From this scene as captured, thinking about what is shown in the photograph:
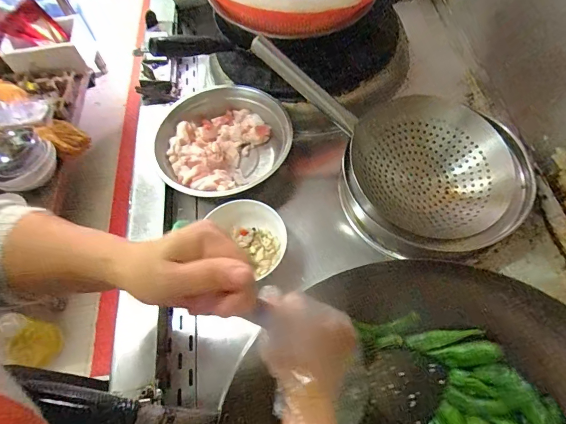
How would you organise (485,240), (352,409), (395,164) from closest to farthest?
(352,409) < (485,240) < (395,164)

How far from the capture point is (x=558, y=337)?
1.285 feet

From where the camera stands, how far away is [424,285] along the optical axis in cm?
44.1

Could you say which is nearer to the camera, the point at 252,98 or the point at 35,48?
the point at 252,98

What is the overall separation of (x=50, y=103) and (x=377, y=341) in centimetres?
183.0

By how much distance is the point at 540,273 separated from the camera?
595mm

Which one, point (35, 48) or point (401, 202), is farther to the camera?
point (35, 48)

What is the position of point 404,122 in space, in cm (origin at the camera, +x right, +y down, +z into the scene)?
(23.5, -17.3, 69.7)

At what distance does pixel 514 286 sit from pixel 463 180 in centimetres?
30.9

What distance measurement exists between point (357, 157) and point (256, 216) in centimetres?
21.7

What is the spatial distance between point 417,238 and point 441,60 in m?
0.702

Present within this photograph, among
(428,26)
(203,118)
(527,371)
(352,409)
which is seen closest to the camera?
(352,409)

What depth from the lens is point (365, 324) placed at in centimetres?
46.1

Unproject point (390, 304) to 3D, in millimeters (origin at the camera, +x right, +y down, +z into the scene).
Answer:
(136, 117, 454)

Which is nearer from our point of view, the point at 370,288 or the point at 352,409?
the point at 352,409

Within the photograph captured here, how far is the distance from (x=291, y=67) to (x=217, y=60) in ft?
0.790

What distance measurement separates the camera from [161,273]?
0.792 ft

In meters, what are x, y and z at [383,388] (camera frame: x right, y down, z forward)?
(0.125, 0.219, 0.445)

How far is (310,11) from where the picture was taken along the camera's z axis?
611mm

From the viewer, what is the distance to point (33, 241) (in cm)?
30.3

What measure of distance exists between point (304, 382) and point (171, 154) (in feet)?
1.782

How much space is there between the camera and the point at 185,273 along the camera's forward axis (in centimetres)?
24.1

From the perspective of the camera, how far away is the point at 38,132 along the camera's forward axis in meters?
1.469
